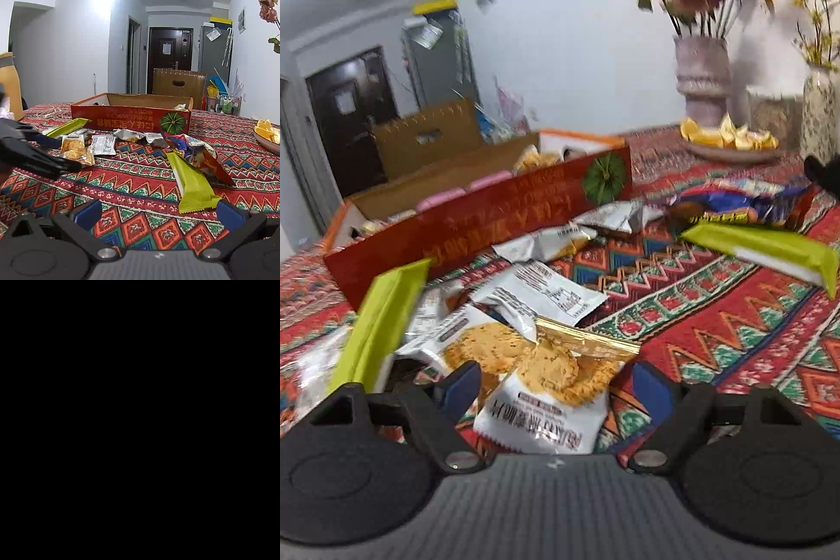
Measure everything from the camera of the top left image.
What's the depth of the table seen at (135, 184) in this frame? 26.2 cm.
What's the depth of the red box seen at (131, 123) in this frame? 44.6 cm.
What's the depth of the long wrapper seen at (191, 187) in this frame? 21.8 cm.
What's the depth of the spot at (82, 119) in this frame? 41.7 cm.
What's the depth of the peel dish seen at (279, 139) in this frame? 34.1 cm.
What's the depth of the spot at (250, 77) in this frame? 149.6 cm.
